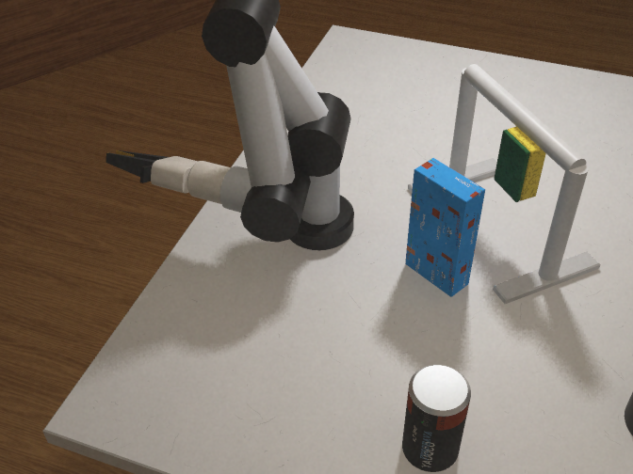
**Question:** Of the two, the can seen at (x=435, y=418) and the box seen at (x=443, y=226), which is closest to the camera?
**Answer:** the can

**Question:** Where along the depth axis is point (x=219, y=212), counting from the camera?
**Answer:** approximately 48.4 in

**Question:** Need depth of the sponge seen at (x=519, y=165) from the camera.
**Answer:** approximately 40.8 in

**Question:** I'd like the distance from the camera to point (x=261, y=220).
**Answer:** approximately 41.0 in

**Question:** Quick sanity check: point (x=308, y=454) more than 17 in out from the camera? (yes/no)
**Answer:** yes

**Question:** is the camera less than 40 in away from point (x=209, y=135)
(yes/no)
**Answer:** no

